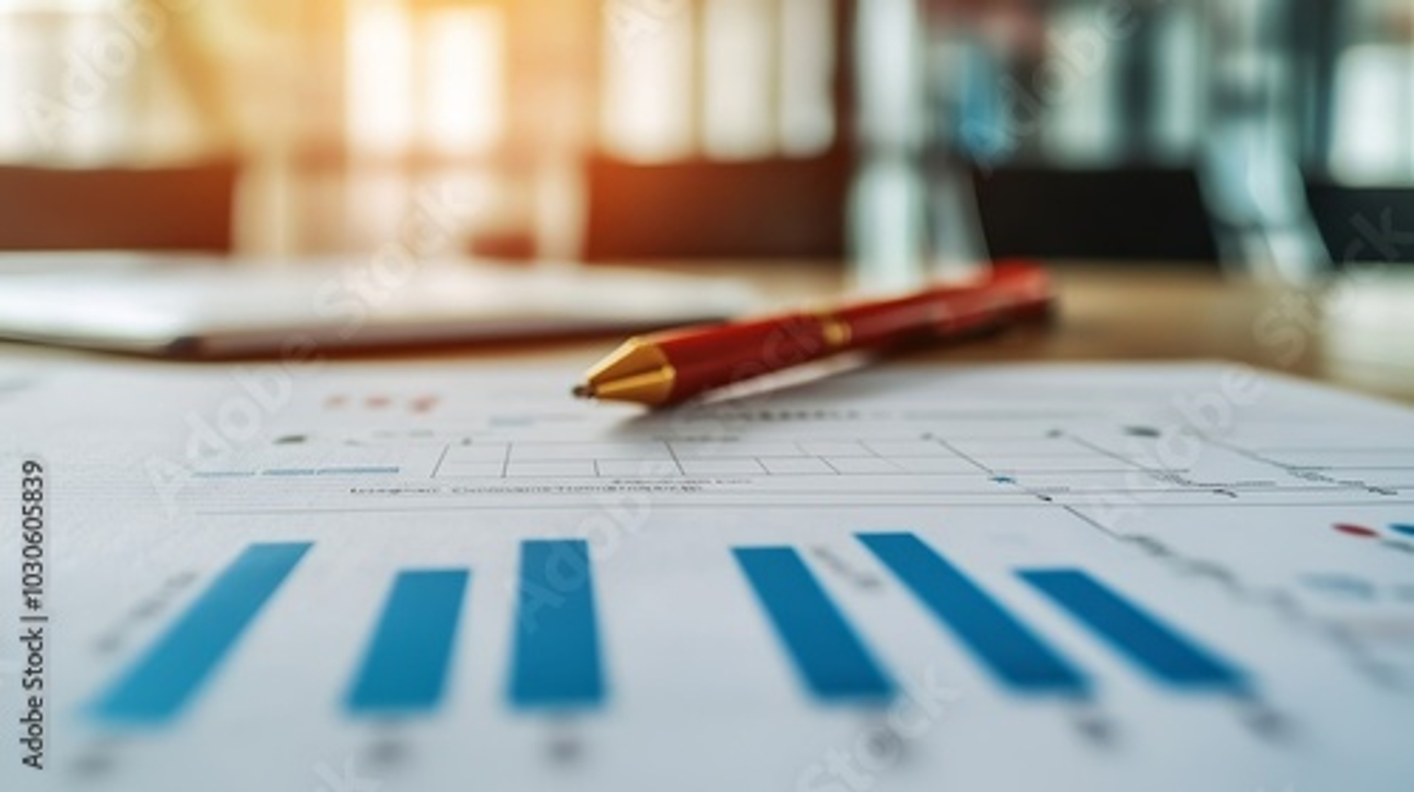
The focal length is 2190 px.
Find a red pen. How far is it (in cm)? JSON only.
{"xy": [813, 338], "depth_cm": 52.8}
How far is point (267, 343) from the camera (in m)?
0.584
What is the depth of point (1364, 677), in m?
0.293
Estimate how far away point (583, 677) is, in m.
0.291
